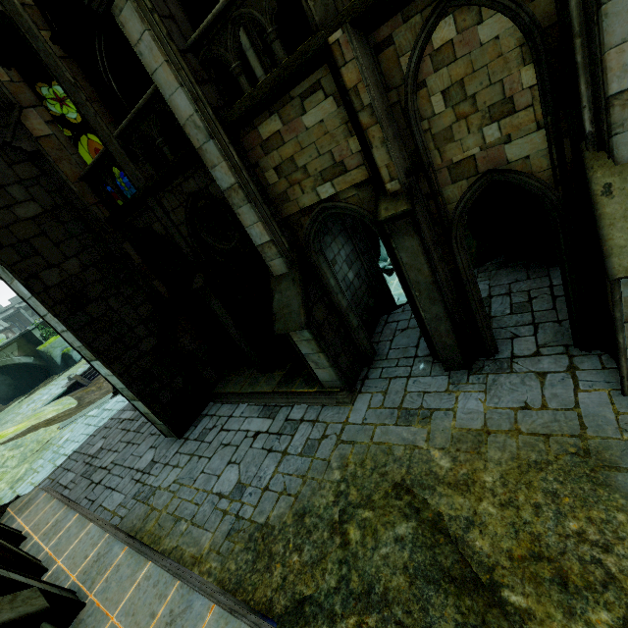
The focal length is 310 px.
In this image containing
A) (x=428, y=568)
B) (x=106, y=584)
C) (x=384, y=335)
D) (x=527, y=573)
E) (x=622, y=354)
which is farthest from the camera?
(x=384, y=335)

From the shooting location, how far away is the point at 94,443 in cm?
1345

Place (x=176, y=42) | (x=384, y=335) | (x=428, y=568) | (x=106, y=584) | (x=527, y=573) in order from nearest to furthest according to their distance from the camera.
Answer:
(x=527, y=573)
(x=428, y=568)
(x=176, y=42)
(x=106, y=584)
(x=384, y=335)

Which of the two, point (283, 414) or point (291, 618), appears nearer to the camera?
point (291, 618)

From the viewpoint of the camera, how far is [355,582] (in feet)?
15.4

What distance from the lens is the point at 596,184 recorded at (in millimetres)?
3994

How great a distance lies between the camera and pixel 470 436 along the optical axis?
226 inches

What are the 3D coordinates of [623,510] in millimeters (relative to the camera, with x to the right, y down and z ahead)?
(3924, 2494, 3980)

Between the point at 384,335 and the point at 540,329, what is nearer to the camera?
the point at 540,329

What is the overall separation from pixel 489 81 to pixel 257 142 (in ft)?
13.1

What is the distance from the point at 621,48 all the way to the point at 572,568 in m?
5.90

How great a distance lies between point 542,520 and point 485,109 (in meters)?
5.80

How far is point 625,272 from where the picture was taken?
3.83 metres

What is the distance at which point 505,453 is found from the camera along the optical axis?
5.20 m

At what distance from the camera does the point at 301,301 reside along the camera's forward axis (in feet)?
23.0

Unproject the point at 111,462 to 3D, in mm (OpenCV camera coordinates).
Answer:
(-7335, 5382, 11367)

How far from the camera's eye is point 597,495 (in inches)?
166

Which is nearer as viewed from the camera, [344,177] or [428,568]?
[428,568]

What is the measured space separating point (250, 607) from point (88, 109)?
1072 cm

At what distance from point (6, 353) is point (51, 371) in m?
3.81

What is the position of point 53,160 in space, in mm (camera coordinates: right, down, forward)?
(-7163, -4222, 8633)

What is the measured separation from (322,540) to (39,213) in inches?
409

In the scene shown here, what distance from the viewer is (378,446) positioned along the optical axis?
648 centimetres
